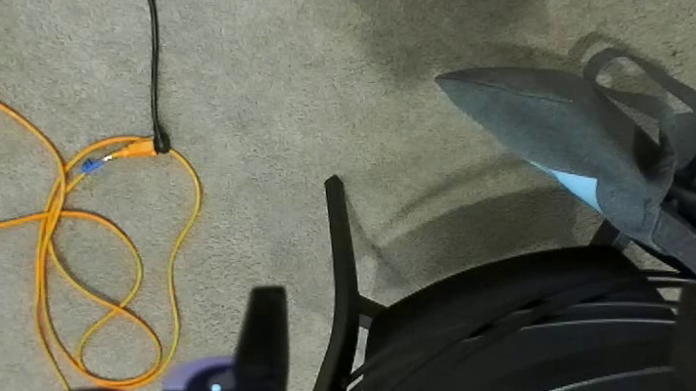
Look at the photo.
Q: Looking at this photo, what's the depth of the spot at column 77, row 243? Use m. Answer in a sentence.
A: The camera sees the spot at column 77, row 243 at a depth of 1.329 m.
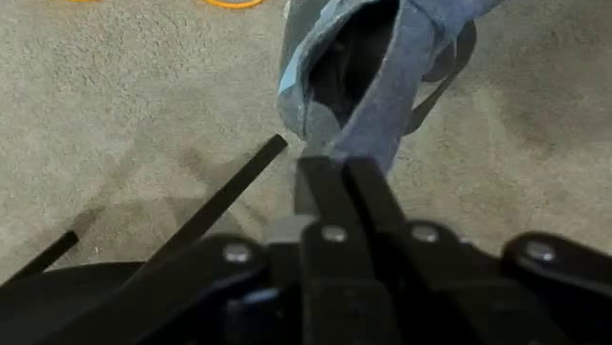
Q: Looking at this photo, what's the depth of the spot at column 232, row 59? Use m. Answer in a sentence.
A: The camera sees the spot at column 232, row 59 at a depth of 1.184 m.
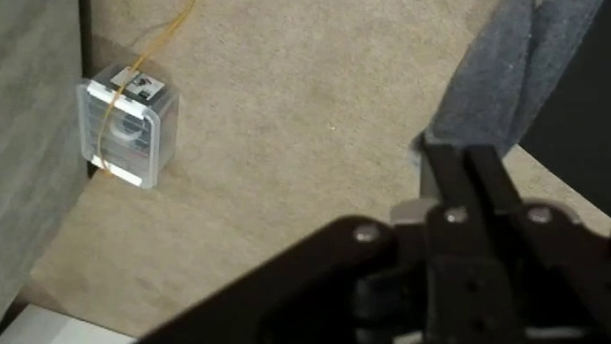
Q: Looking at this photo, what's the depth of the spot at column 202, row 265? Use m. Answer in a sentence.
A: The camera sees the spot at column 202, row 265 at a depth of 2.332 m.
